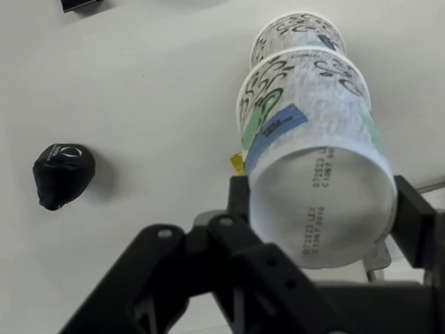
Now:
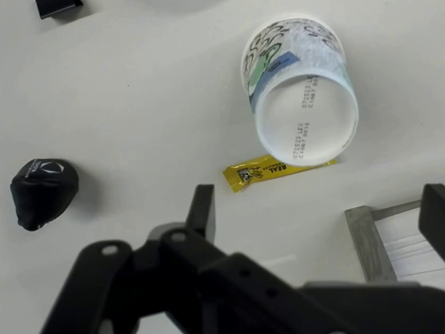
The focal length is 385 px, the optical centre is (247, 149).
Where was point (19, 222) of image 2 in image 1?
[40, 202]
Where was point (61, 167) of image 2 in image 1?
[79, 151]
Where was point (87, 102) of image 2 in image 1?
[104, 91]
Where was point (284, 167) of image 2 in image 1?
hidden
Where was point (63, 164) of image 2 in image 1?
[81, 149]
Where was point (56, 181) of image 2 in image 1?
[76, 165]
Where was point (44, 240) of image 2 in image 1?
[62, 219]
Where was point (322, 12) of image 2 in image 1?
[327, 9]
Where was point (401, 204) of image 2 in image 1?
hidden
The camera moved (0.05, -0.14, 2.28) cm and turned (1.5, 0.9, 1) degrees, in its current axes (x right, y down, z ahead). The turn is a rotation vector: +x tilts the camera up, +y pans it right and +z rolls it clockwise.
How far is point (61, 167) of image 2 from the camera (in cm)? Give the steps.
Match in image 1: (79, 151)
Lens distortion: small
Corrected for the turn = (79, 151) rotated by (-1.5, -0.9, -1) degrees = (72, 164)
Shift in x = 72 − 61 = 11 px
Pixels from centre = 72 − 247 = -175 px
Depth = (focal length × move right − pixels from centre × move ahead) / shift = (385 × 0.05 − (-175) × 2.28) / 11 = (19.25 − (-399)) / 11 = 418.25 / 11 = 38.0 cm
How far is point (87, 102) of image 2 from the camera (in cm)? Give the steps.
Match in image 1: (104, 91)
Lens distortion: small
Corrected for the turn = (104, 91) rotated by (-1.5, -0.9, -1) degrees = (97, 104)
Shift in x = 97 − 87 = 10 px
Pixels from centre = 97 − 247 = -150 px
Depth = (focal length × move right − pixels from centre × move ahead) / shift = (385 × 0.05 − (-150) × 2.28) / 10 = (19.25 − (-342)) / 10 = 361.25 / 10 = 36.1 cm
